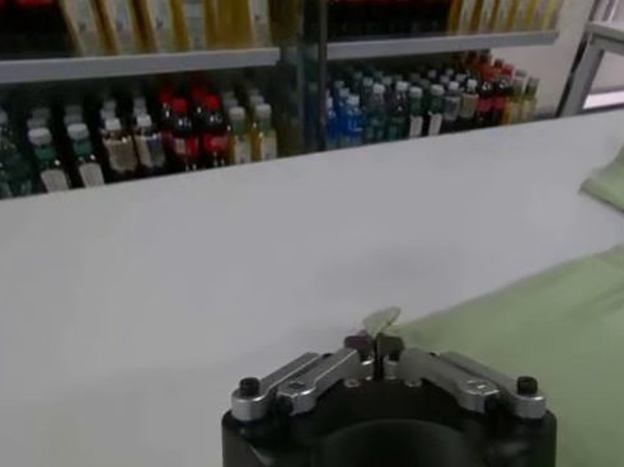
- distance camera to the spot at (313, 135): 1.108 m
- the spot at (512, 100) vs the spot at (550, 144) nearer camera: the spot at (550, 144)
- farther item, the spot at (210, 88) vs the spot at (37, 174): the spot at (210, 88)
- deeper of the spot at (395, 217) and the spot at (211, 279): the spot at (395, 217)
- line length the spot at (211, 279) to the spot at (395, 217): 0.153 m
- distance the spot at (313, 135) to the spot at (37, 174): 0.653 m
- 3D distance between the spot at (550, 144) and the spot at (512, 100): 1.097 m
